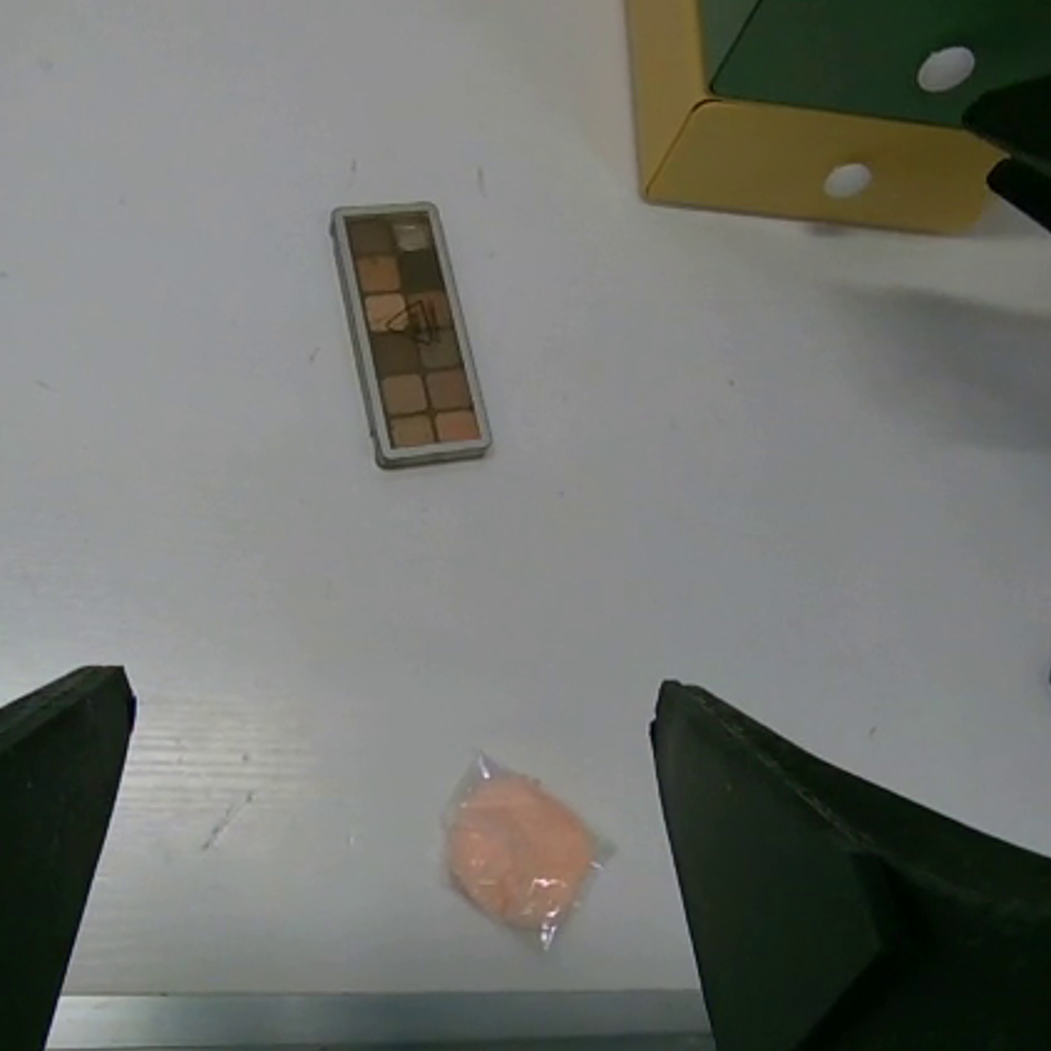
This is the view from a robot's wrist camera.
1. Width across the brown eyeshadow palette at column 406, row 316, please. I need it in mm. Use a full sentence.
Side to side, the width of the brown eyeshadow palette at column 406, row 316 is about 54 millimeters.
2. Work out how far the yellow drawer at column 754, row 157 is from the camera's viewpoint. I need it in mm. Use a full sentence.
Measured from the camera, the yellow drawer at column 754, row 157 is 460 millimeters away.
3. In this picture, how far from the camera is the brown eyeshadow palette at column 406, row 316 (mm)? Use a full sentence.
The range from the camera to the brown eyeshadow palette at column 406, row 316 is 452 millimeters.
